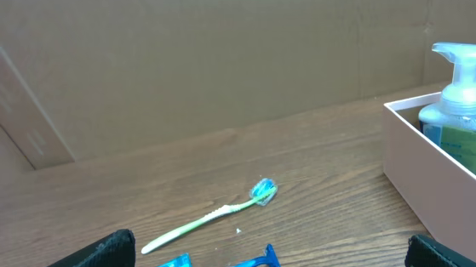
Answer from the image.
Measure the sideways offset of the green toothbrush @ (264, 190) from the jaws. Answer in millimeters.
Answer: Left: 13 millimeters.
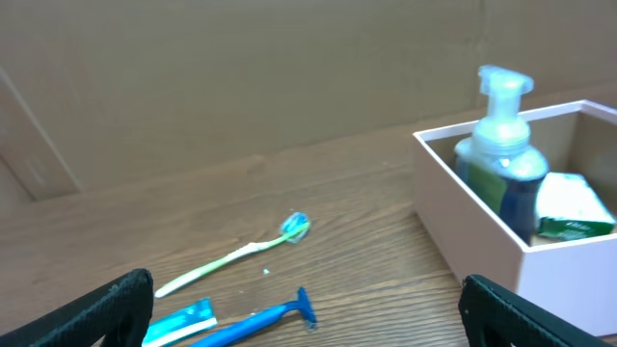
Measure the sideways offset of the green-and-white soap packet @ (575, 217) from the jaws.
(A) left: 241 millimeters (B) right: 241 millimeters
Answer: (B)
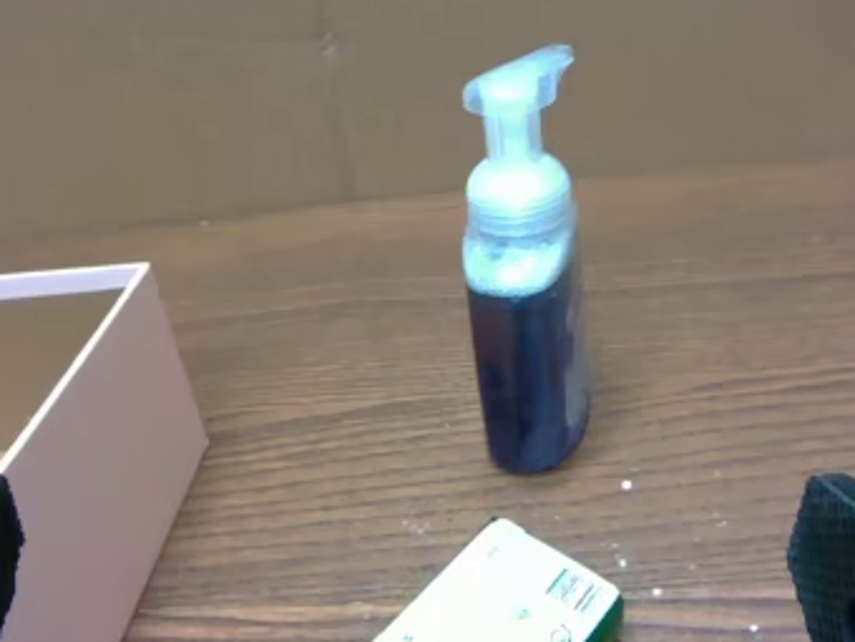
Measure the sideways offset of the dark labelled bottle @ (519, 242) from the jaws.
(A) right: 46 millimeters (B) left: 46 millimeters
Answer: (A)
